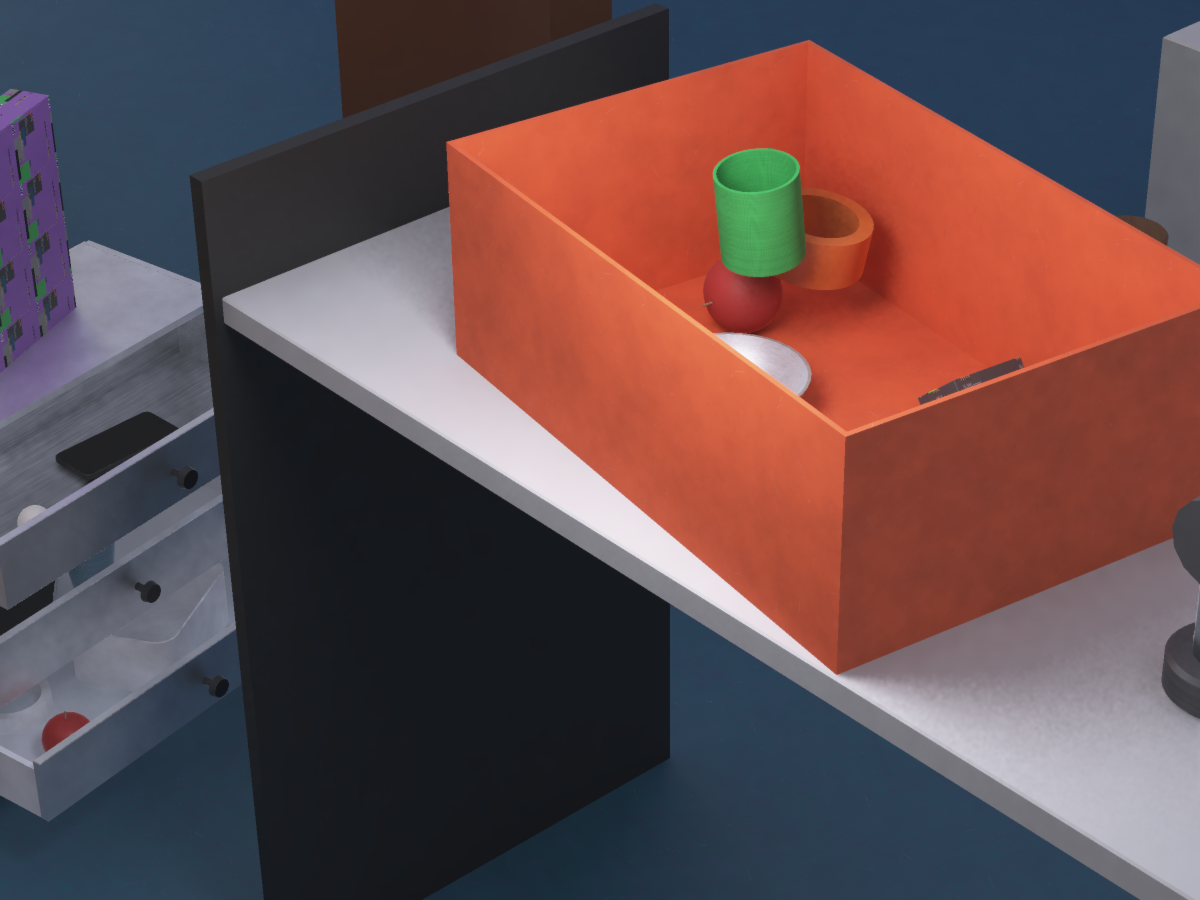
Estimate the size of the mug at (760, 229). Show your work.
Physical size ≈ 11.7 cm
Edge pixels: (754, 149), (764, 276)
Size in the image = √((764 - 754)² + (276 - 149)²) = 127 px
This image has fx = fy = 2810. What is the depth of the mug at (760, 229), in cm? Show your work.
Depth = focal length × physical size / size in the image = 2810 × 11.7 / 127 = 258.9 cm
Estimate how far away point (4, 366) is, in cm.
337.3
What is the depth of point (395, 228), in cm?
285.0
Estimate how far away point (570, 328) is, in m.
2.415
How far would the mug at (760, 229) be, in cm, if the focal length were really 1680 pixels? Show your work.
Depth = focal length × physical size / size in the image = 1680 × 11.7 / 127 = 154.8 cm
